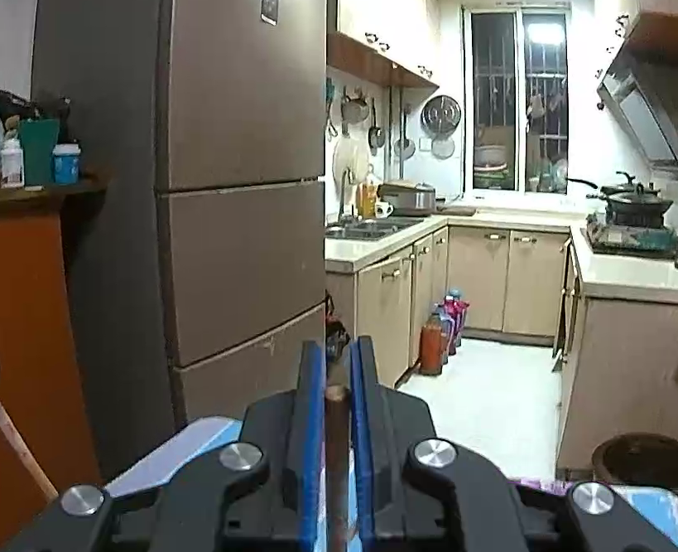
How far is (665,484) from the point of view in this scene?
1.30 meters

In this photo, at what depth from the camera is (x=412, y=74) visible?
9.229ft

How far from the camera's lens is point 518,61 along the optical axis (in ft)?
10.45

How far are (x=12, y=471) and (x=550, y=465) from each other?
183.5 centimetres

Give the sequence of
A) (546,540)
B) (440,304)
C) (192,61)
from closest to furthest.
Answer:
(546,540) → (192,61) → (440,304)

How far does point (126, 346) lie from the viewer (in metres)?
1.04

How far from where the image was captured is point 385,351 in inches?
87.82

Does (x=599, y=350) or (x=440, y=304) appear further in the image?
(x=440, y=304)

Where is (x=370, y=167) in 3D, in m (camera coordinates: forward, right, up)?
(3.231, 0.204, 0.701)

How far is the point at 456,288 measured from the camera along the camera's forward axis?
10.351 ft

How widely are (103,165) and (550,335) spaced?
2.76m

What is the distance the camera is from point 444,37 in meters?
3.26

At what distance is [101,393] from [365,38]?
1.77 m

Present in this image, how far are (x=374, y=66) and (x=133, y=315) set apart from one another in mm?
2093

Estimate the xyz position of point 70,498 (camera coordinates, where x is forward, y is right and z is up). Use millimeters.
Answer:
(66, -42, -36)

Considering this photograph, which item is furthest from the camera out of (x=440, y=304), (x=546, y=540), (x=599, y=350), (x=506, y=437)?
(x=440, y=304)

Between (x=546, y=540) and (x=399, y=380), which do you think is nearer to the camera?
(x=546, y=540)

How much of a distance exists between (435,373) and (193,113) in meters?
2.17

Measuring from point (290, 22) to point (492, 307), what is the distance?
7.916ft

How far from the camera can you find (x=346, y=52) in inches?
88.08

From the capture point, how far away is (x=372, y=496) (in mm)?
77

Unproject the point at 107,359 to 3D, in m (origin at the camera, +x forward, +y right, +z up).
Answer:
(1.091, -0.538, -0.202)
